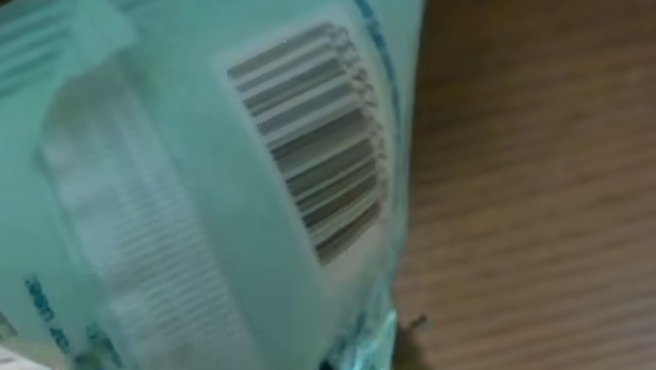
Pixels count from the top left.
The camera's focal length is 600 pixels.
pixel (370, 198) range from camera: 7.9 centimeters
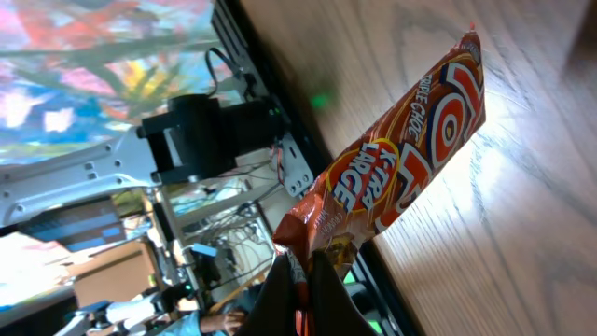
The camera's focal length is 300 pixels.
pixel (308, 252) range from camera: 8.9 centimeters
